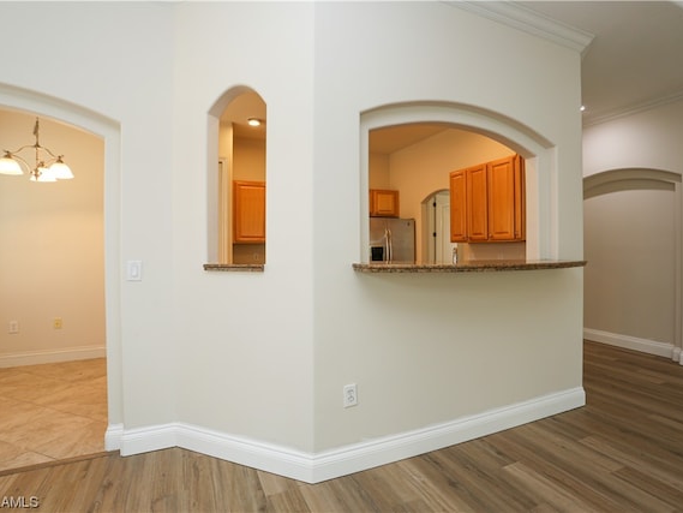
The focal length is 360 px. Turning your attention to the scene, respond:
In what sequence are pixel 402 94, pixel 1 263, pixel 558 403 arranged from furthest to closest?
pixel 1 263 > pixel 558 403 > pixel 402 94

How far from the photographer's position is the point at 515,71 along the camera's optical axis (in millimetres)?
2687

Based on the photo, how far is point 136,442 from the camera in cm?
231

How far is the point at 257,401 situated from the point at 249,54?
209 cm

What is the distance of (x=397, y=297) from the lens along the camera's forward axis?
2242 mm

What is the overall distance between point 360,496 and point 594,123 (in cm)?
526

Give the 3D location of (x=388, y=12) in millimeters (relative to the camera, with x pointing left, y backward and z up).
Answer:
(-287, -2227, 1495)

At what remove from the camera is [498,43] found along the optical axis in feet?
8.57

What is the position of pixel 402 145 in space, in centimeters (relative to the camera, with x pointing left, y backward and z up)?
(-99, -588, 179)

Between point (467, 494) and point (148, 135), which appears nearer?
point (467, 494)

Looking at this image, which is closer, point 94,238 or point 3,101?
point 3,101

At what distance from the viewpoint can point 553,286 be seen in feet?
9.37

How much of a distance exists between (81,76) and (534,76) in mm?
3139

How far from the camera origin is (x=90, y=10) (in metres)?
2.26

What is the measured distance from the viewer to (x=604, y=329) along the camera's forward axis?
501 cm

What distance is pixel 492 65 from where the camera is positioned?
8.49ft

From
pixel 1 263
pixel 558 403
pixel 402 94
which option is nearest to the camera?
pixel 402 94

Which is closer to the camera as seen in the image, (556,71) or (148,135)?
(148,135)

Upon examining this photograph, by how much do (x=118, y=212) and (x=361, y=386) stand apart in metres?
1.91

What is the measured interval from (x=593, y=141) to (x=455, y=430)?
4.41 m

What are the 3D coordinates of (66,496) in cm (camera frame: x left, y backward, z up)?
(144, -191, -126)

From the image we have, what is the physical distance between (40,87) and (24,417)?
246 centimetres

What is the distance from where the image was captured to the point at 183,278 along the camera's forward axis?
2388 millimetres
